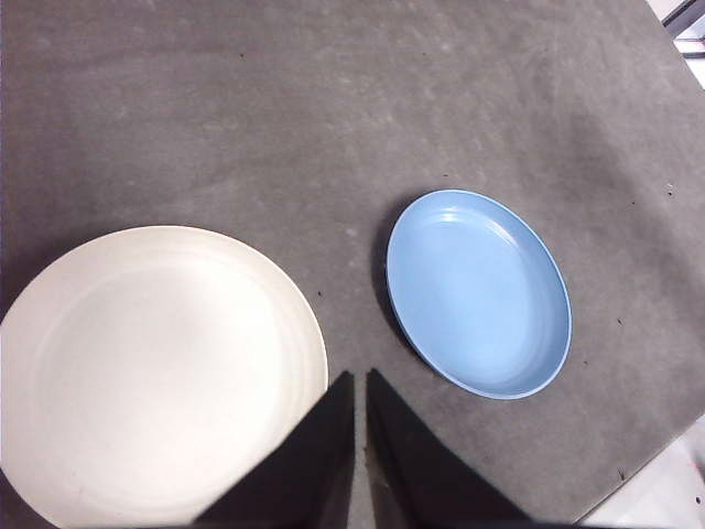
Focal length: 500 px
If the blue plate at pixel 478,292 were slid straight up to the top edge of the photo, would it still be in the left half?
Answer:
no
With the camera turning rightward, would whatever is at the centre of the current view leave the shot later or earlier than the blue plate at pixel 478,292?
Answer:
earlier
